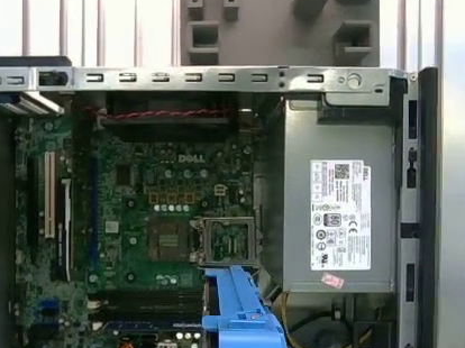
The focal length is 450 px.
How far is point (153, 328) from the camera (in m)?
0.434
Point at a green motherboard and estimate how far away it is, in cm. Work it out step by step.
Location: (122, 221)
Endpoints: (17, 233), (255, 234)
Span in pixels = sqrt((255 - 17)**2 + (234 - 233)**2) = 238 px
Actual span ~ 24.3 cm
Depth = focal length * actual span / span in pixels = 450 * 24.3 / 238 = 45.9 cm
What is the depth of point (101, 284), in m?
0.457
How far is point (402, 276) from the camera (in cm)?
30.6
